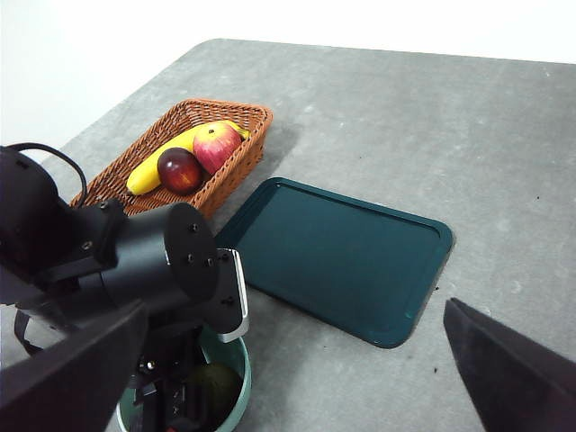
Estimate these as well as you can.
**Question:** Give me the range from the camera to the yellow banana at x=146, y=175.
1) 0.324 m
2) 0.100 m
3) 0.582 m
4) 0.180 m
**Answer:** 3

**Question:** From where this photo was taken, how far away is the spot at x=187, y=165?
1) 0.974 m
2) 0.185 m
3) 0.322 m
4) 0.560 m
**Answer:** 4

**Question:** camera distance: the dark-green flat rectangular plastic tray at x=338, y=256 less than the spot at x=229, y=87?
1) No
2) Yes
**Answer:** 2

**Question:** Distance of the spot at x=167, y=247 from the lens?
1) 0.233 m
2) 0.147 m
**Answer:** 1

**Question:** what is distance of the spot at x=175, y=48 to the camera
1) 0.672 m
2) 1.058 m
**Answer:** 2

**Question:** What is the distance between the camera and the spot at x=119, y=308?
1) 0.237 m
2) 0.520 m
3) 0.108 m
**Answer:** 1

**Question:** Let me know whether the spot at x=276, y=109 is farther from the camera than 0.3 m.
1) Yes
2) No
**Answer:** 1

